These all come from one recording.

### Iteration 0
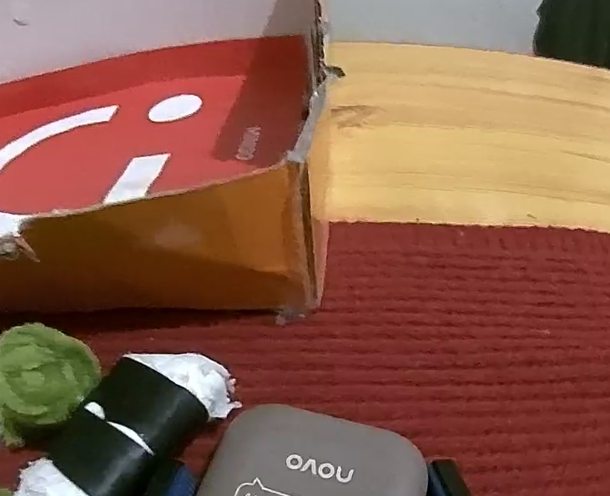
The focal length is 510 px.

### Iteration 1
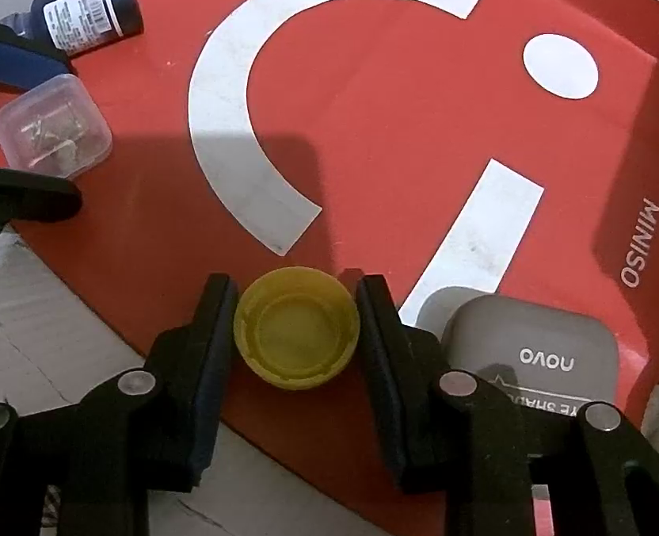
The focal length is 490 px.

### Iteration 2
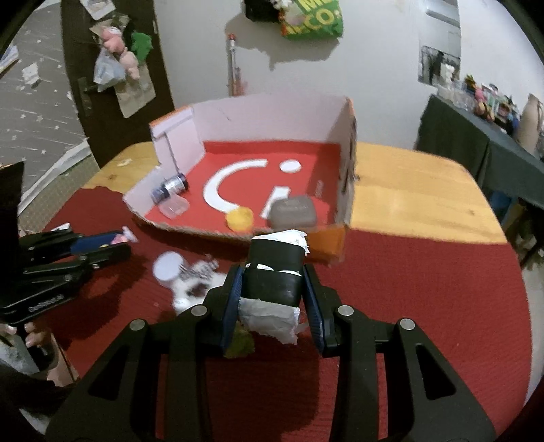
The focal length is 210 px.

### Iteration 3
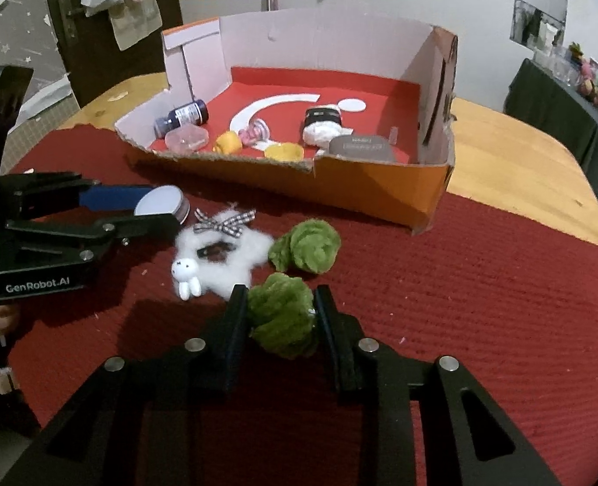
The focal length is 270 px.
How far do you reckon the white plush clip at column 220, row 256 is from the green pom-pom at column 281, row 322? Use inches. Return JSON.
{"estimate_in": 2.6}
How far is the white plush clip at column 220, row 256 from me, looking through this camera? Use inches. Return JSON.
{"estimate_in": 5.8}
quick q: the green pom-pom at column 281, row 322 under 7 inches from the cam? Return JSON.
{"estimate": true}
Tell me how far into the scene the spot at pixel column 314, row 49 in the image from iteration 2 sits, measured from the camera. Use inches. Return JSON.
{"estimate_in": 35.1}
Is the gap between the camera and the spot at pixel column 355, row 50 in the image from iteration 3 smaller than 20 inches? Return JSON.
{"estimate": true}
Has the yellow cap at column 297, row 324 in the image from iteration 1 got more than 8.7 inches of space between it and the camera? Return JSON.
{"estimate": false}
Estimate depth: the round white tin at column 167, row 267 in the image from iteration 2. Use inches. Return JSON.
{"estimate_in": 7.6}
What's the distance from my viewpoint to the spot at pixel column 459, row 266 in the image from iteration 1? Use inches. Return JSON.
{"estimate_in": 5.4}
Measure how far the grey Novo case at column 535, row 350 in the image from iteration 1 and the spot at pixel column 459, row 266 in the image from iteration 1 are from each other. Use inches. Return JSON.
{"estimate_in": 1.5}
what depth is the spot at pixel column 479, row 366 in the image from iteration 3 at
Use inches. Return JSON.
{"estimate_in": 4.3}
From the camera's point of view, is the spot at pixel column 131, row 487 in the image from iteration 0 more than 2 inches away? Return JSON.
{"estimate": true}
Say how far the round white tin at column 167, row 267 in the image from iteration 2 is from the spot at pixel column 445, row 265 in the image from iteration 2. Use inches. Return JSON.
{"estimate_in": 11.7}
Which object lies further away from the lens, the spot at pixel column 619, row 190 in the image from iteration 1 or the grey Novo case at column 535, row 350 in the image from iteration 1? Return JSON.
{"estimate": "spot at pixel column 619, row 190 in the image from iteration 1"}
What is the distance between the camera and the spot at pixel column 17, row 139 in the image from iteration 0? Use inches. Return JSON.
{"estimate_in": 11.4}
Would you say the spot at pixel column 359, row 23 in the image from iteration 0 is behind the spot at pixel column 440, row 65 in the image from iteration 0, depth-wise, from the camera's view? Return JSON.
{"estimate": true}
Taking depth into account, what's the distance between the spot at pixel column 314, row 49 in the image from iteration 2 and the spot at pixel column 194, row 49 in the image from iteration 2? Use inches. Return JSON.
{"estimate_in": 31.9}
